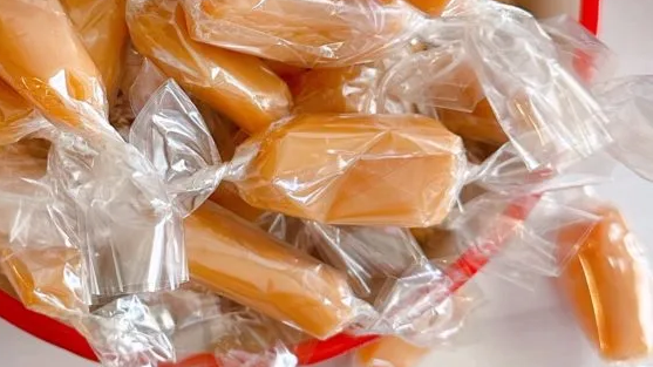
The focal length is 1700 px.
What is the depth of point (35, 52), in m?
0.303
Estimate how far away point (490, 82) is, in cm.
32.6
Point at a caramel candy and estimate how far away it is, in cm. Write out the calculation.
Position in the image: (355, 169)
Edge pixels: (236, 178), (463, 169)
Size in the image = sqrt((463 - 236)**2 + (178 - 169)**2) = 227 px
Physical size ~ 4.2 cm
Depth = focal length * physical size / size in the image = 1700 * 4.2 / 227 = 31.5 cm
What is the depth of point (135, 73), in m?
0.330
